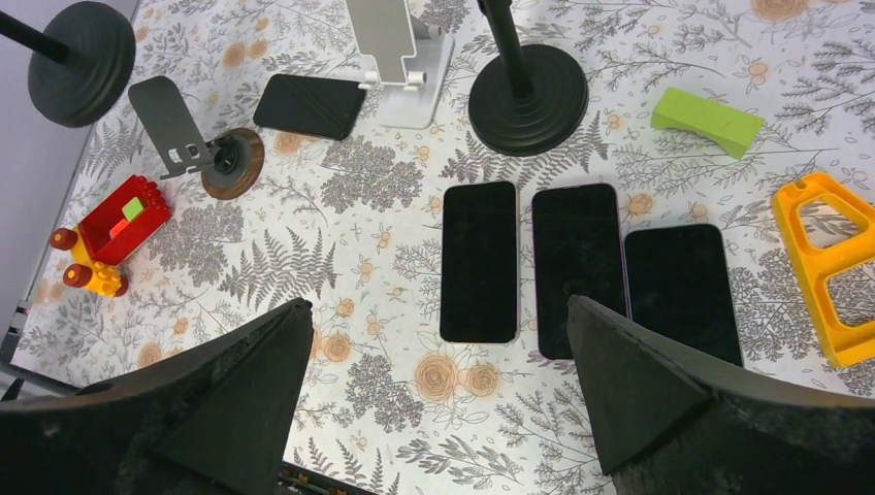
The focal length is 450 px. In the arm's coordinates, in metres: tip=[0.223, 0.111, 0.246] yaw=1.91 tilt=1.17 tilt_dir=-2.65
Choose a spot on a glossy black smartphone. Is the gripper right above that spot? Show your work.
Glossy black smartphone: at (481, 211)
Going straight down, the gripper lands at: (543, 347)
Offset right in the picture ≈ -0.047 m
Offset up in the picture ≈ 0.122 m
Picture right, in the arm's axes = (cos(yaw), sin(yaw)) = (cos(1.91), sin(1.91)) = (-0.333, 0.943)
Picture up, in the arm's axes = (-sin(yaw), cos(yaw)) = (-0.943, -0.333)
Move = offset right × picture right + offset up × picture up = -0.047 × (-0.333, 0.943) + 0.122 × (-0.943, -0.333) = (-0.099, -0.085) m
Target = tip + move = (0.223, 0.111) + (-0.099, -0.085) = (0.124, 0.026) m
Distance to move = √((-0.099)² + (-0.085)²) = 0.130 m
Lined up (within 0.02 m)? 0.130 ≥ 0.02, so no
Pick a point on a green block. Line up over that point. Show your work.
Green block: at (687, 112)
Going straight down, the gripper lands at: (543, 347)
Offset right in the picture ≈ 0.128 m
Offset up in the picture ≈ 0.177 m
Picture right, in the arm's axes = (cos(yaw), sin(yaw)) = (cos(1.91), sin(1.91)) = (-0.333, 0.943)
Picture up, in the arm's axes = (-sin(yaw), cos(yaw)) = (-0.943, -0.333)
Move = offset right × picture right + offset up × picture up = 0.128 × (-0.333, 0.943) + 0.177 × (-0.943, -0.333) = (-0.210, 0.062) m
Target = tip + move = (0.223, 0.111) + (-0.210, 0.062) = (0.013, 0.173) m
Distance to move = √((-0.210)² + 0.062²) = 0.219 m
Already lined up (within 0.02 m)? 0.219 ≥ 0.02, so no
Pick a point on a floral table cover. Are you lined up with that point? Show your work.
Floral table cover: at (432, 417)
Going straight down, the gripper lands at: (543, 347)
Offset right in the picture ≈ -0.100 m
Offset up in the picture ≈ -0.057 m
Picture right, in the arm's axes = (cos(yaw), sin(yaw)) = (cos(1.91), sin(1.91)) = (-0.333, 0.943)
Picture up, in the arm's axes = (-sin(yaw), cos(yaw)) = (-0.943, -0.333)
Move = offset right × picture right + offset up × picture up = -0.100 × (-0.333, 0.943) + (-0.057) × (-0.943, -0.333) = (0.087, -0.075) m
Target = tip + move = (0.223, 0.111) + (0.087, -0.075) = (0.310, 0.036) m
Distance to move = √(0.087² + (-0.075)²) = 0.115 m
Lined up (within 0.02 m)? 0.115 ≥ 0.02, so no
